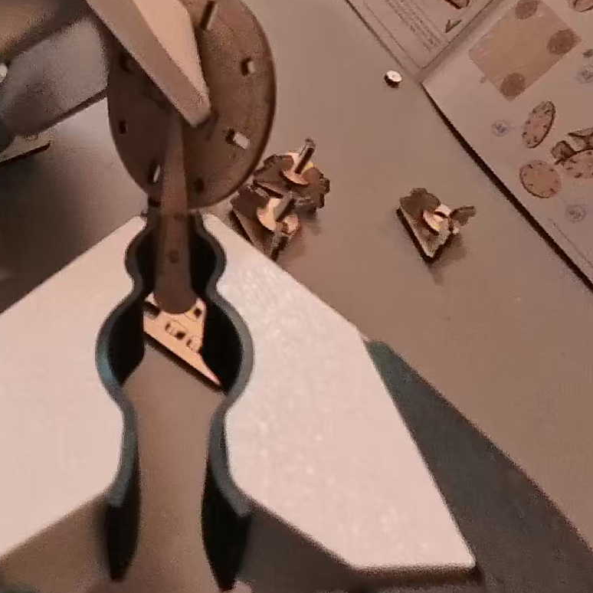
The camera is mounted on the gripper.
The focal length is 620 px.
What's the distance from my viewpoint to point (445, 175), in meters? about 0.32 meters
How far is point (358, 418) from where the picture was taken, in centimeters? about 8 centimeters
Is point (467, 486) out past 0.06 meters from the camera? yes
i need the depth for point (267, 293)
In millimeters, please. about 106 millimeters
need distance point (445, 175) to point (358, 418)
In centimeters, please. about 25 centimeters
